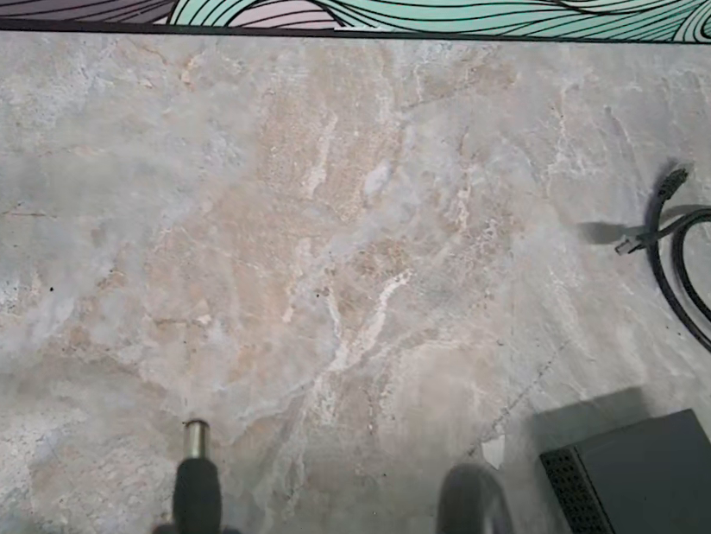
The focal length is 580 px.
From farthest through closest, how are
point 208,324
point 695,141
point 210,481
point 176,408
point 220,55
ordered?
point 695,141
point 220,55
point 208,324
point 176,408
point 210,481

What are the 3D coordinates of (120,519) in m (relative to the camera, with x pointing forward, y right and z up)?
(0.280, -0.119, -0.119)

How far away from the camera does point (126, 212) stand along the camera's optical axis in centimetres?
34.1

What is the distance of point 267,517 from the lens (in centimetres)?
31.7

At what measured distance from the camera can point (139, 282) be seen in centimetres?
32.9

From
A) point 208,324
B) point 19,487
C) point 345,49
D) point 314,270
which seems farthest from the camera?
point 345,49

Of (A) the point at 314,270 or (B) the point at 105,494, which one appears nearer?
(B) the point at 105,494

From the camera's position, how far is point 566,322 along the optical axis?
1.541ft

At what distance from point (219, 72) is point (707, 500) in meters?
0.396

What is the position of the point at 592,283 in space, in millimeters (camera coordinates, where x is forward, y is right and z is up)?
(497, 161, -9)

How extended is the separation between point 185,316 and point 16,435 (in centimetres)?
11.1

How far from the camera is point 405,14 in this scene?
0.541 meters

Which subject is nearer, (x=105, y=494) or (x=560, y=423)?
(x=105, y=494)

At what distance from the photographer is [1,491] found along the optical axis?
257 millimetres

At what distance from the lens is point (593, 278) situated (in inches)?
19.70

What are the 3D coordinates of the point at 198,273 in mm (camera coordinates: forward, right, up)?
(351, -99, -4)

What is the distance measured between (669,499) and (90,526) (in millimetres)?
332

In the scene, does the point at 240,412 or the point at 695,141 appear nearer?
the point at 240,412

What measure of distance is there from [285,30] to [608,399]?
0.351 m

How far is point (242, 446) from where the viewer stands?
325 mm

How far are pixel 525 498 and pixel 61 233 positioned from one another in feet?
1.029

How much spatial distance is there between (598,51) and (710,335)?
263mm

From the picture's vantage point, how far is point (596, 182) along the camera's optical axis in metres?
0.548
